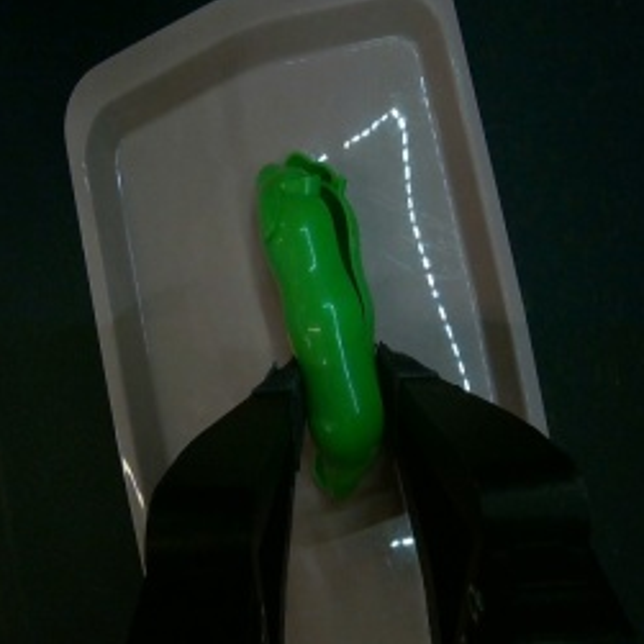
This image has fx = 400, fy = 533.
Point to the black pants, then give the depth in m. Not in view.
Locate a pale tray with one point. (x=147, y=150)
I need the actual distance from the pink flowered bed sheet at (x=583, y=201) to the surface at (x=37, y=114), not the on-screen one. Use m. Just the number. No pink flowered bed sheet in this image.
